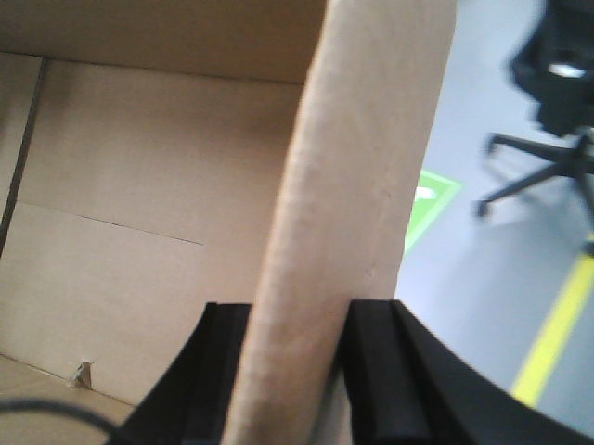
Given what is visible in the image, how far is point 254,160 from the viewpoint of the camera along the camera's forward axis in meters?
0.337

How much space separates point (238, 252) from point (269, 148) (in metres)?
0.079

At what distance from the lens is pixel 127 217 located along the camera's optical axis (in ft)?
1.199

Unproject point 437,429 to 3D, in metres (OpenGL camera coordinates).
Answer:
(0.022, -0.034, -0.071)

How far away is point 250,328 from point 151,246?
29.5 cm

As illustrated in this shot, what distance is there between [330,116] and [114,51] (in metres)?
0.315

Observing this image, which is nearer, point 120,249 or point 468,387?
point 468,387

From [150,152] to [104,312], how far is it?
0.430ft

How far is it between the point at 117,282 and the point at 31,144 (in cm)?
15.6

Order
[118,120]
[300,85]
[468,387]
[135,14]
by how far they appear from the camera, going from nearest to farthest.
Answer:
[468,387] < [135,14] < [300,85] < [118,120]

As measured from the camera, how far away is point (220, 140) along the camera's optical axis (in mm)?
347

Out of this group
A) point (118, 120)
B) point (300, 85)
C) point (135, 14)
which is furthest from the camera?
point (118, 120)

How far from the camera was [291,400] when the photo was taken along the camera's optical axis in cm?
8.2

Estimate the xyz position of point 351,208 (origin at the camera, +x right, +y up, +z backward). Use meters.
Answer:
(0.013, 0.000, -0.110)

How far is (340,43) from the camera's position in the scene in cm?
9.1

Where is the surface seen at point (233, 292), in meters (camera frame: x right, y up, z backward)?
(-0.045, -0.061, -0.326)

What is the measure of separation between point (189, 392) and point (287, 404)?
17 millimetres

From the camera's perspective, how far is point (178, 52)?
31.9cm

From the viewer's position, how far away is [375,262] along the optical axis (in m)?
0.153

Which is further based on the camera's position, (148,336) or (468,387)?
(148,336)

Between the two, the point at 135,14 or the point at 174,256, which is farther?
the point at 174,256

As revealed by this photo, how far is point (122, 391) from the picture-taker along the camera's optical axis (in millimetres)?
337

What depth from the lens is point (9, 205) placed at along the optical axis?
15.83 inches
